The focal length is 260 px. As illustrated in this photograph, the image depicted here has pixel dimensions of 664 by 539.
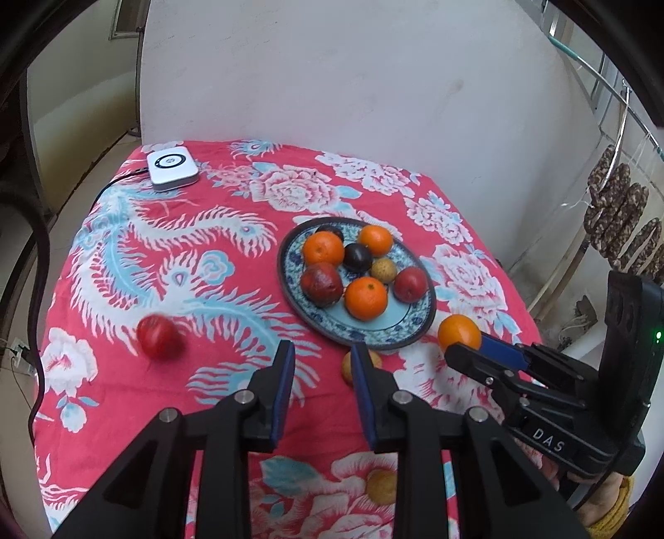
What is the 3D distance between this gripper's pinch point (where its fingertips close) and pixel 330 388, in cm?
4.8

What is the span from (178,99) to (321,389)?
16.11 inches

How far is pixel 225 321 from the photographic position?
17.1 centimetres

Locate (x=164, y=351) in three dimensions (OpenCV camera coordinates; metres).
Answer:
(-0.098, 0.043, 0.133)

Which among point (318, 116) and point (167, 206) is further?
point (318, 116)

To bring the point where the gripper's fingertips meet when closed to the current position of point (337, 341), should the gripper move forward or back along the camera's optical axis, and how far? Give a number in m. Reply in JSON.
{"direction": "forward", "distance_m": 0.040}

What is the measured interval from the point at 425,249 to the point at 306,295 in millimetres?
185

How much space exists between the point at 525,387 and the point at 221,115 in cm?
45.2

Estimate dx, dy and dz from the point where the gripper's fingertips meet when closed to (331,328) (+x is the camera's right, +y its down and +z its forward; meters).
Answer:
(0.008, -0.002, 0.050)

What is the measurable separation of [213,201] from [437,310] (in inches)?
10.07

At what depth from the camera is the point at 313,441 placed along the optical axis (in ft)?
0.446

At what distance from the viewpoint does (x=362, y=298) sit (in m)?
0.182

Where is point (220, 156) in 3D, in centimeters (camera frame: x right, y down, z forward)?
(-14.1, -18.0, 30.8)

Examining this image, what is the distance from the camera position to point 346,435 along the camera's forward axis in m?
0.144

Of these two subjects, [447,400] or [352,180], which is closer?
[447,400]

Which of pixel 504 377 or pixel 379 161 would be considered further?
pixel 379 161

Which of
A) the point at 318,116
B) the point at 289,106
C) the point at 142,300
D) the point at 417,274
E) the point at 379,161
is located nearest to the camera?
the point at 142,300

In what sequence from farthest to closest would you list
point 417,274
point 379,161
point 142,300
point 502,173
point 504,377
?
point 502,173 > point 379,161 > point 417,274 > point 142,300 > point 504,377

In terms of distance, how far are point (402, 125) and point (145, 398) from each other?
50.7 cm

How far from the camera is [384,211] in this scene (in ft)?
1.059

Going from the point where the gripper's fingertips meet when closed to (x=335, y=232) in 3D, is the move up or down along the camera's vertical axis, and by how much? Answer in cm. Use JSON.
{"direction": "up", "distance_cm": 8.1}

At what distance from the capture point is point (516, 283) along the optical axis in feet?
2.920

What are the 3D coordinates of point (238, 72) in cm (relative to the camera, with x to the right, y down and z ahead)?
(-11.7, -29.7, 25.2)

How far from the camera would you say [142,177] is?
243mm

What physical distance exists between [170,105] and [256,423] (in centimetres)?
41.1

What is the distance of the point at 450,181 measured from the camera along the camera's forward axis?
497 millimetres

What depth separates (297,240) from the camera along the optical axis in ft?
0.751
